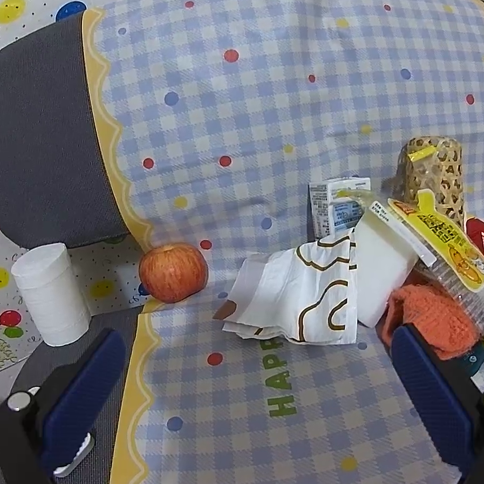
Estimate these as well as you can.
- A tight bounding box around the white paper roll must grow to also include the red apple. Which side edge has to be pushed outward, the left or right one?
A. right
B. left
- A
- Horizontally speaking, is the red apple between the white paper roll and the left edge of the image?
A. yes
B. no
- B
